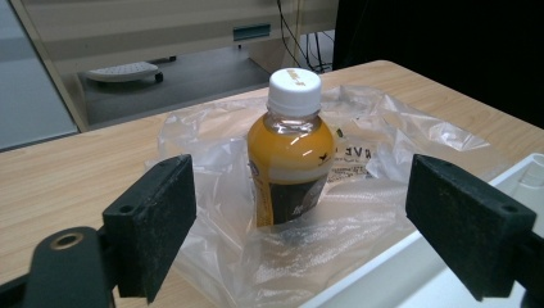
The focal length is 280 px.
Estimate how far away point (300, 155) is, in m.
0.163
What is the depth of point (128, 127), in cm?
39.6
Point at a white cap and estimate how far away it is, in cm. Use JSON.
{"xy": [295, 82], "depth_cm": 15.3}
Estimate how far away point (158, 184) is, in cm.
7.6
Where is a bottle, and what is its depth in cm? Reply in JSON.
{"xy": [289, 136], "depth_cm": 16.3}
